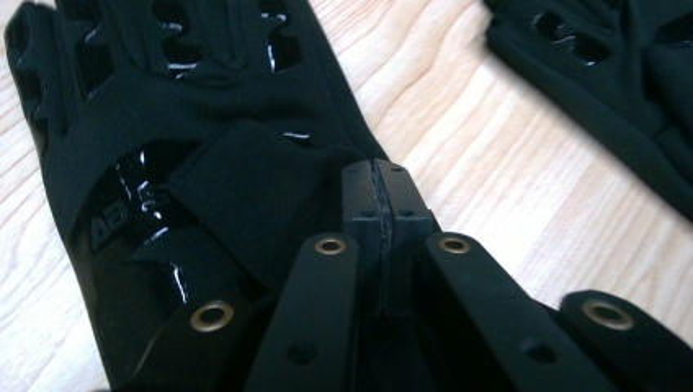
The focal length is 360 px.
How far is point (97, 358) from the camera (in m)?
0.089
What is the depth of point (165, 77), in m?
0.110
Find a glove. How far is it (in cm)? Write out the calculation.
Pixel: (200, 133)
Opposite edges: (55, 216), (358, 112)
Span in the image = sqrt((358 - 55)**2 + (216 - 112)**2) = 320 px
Physical span ~ 9.2 cm
Depth = focal length * physical span / span in the image = 360 * 9.2 / 320 = 10.3 cm
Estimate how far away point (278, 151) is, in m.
0.110
